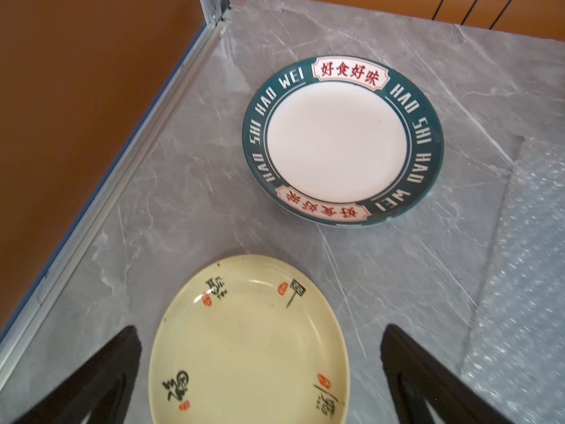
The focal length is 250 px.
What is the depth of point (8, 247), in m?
0.229
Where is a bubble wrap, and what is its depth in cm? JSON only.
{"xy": [545, 360], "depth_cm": 18.7}
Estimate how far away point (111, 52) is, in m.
0.275
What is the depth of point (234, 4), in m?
0.416
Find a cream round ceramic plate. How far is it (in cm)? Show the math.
Position in the image: (251, 361)
Edge pixels: (155, 339), (343, 339)
Size in the image = 343 − 155 = 188 px
Real size ≈ 14.7 cm
Depth = focal length × real size ÷ size in the image = 250 × 14.7 ÷ 188 = 19.5 cm
